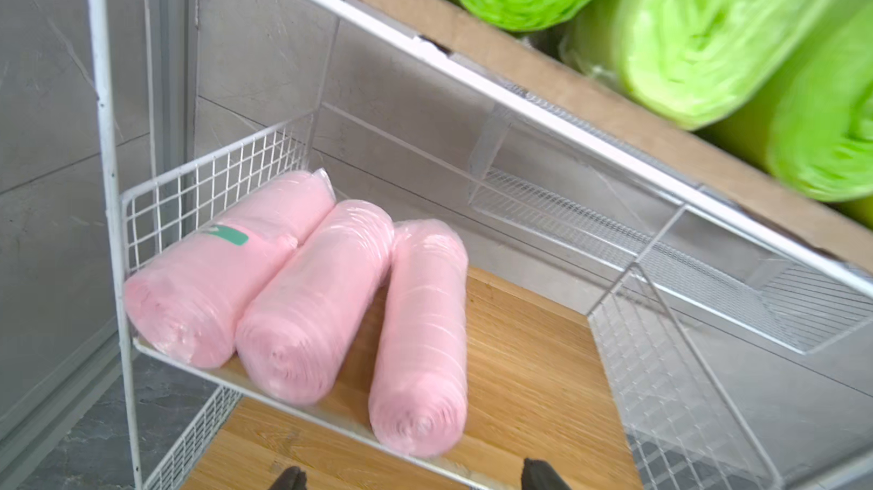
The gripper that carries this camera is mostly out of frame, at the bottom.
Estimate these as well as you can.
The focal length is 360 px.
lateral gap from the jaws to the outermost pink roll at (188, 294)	left 3.8 inches
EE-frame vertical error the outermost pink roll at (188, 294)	up 0.6 inches
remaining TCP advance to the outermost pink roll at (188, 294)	2.9 inches
